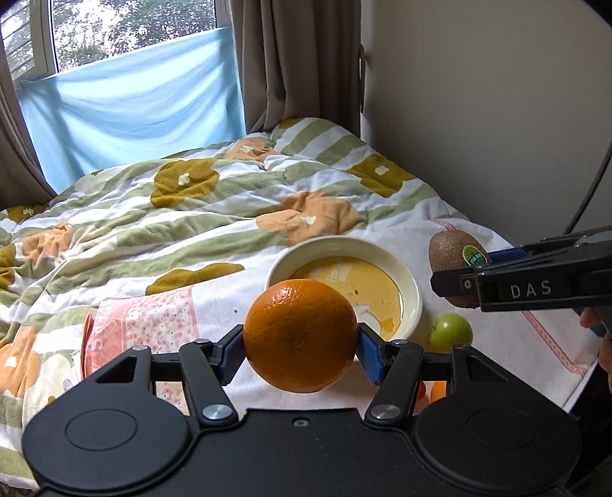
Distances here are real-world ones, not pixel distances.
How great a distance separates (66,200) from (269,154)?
0.95 metres

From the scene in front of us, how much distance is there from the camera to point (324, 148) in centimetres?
107.3

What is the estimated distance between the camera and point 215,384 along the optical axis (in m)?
0.07

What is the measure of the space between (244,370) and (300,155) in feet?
3.21

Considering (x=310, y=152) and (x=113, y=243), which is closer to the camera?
(x=113, y=243)

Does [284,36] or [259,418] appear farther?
[284,36]

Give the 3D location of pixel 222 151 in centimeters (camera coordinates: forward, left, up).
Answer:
(113.2, 34.3, 49.6)

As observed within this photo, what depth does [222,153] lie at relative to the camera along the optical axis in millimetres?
1112

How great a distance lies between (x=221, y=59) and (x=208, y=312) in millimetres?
1334

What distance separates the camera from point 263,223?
2.500 ft

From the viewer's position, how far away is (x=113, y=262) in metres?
0.70

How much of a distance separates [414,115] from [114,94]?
1.41 metres

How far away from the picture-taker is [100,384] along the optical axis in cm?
6.2

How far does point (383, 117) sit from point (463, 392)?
1422 mm

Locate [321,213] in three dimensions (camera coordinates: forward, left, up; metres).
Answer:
(0.792, -0.055, 0.148)

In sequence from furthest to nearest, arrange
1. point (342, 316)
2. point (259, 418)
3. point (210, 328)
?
point (210, 328)
point (342, 316)
point (259, 418)

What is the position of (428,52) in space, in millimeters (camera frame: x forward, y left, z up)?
(800, -497, 839)

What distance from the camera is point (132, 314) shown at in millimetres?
365

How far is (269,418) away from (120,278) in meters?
0.78

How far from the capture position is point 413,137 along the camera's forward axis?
3.611 ft

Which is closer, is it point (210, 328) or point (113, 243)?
point (210, 328)

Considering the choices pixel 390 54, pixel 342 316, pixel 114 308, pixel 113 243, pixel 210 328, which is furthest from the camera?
pixel 390 54

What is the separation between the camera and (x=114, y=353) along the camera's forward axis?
315 mm
